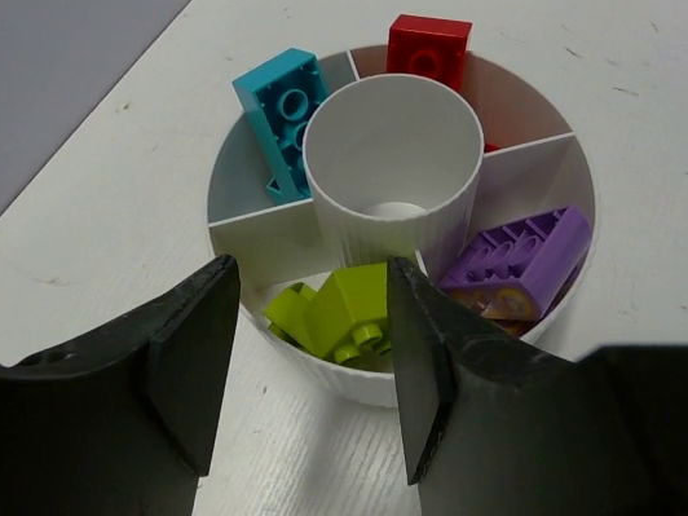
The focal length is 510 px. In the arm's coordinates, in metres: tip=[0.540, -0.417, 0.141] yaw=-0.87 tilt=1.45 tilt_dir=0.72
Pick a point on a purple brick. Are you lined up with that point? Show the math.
Purple brick: at (510, 276)
Spot straight below the gripper: (325, 305)
Offset right in the image ≈ 0.061 m
Offset up in the image ≈ 0.003 m
Image right, in the arm's axes = (cos(yaw), sin(yaw)) = (cos(-0.87), sin(-0.87)) = (0.645, -0.764)
Image up, in the arm's axes = (-sin(yaw), cos(yaw)) = (0.764, 0.645)
Move = offset right * image right + offset up * image up = 0.061 * (0.645, -0.764) + 0.003 * (0.764, 0.645) = (0.042, -0.045) m
Target = tip + move = (0.540, -0.417) + (0.042, -0.045) = (0.582, -0.462) m
Distance to move = sqrt(0.042^2 + (-0.045)^2) = 0.062 m
Lined up (within 0.02 m)? 0.062 >= 0.02, so no
